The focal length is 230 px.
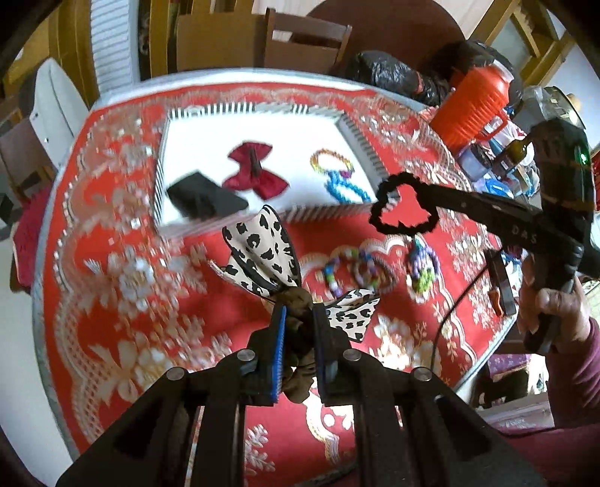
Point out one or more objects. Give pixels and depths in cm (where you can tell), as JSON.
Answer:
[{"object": "black scrunchie", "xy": [403, 204]}, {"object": "orange ribbed container", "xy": [474, 104]}, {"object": "leopard-print bow", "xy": [262, 251], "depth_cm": 14.1}, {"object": "red floral tablecloth", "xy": [124, 284], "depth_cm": 20.0}]

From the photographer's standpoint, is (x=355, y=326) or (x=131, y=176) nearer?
(x=355, y=326)

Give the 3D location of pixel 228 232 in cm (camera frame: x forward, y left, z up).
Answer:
(14.1, 4.5, 1.2)

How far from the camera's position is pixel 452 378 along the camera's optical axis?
25.2 cm

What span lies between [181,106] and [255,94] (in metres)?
0.161

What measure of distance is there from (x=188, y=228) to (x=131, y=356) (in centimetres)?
15.5

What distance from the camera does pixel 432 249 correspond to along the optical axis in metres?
0.345

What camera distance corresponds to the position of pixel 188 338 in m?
0.201

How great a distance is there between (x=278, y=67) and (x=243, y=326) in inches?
38.55

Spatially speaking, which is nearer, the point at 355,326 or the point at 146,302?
the point at 355,326

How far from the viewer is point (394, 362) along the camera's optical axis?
0.246 meters

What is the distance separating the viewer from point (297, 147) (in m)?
0.351

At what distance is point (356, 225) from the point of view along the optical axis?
31.8 cm

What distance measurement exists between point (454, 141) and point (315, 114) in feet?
1.242

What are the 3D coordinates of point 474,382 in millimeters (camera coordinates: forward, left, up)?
(260, -298, -224)

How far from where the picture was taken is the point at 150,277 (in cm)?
21.4

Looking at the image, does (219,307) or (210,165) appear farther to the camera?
(210,165)

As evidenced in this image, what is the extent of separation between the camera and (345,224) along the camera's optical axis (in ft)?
1.024
